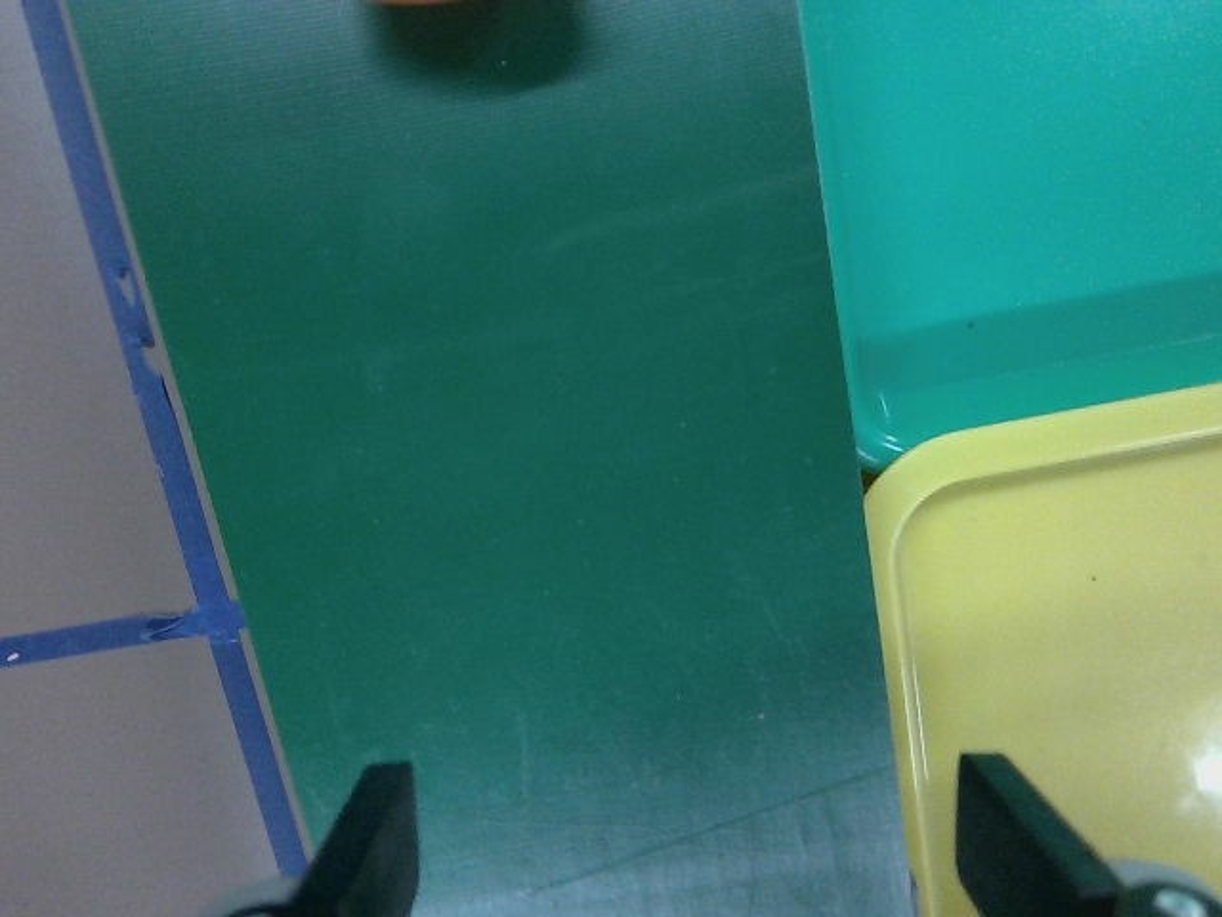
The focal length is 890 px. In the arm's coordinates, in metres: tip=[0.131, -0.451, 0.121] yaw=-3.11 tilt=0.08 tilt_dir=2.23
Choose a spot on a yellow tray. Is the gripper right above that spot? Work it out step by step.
Yellow tray: pixel (1045, 549)
Spot straight below the gripper: (652, 653)
Offset right in the picture ≈ 0.132 m
Offset up in the picture ≈ 0.004 m
Picture right, in the arm's axes = (cos(yaw), sin(yaw)) = (cos(-3.11), sin(-3.11)) = (-1.000, -0.032)
Picture up, in the arm's axes = (-sin(yaw), cos(yaw)) = (0.032, -1.000)
Move = offset right × picture right + offset up × picture up = 0.132 × (-1.000, -0.032) + 0.004 × (0.032, -1.000) = (-0.132, -0.008) m
Goal = tip + move = (0.131, -0.451) + (-0.132, -0.008) = (-0.001, -0.459) m
Distance to move = √((-0.132)² + (-0.008)²) = 0.132 m
Lined up (within 0.02 m)? 0.132 ≥ 0.02, so no
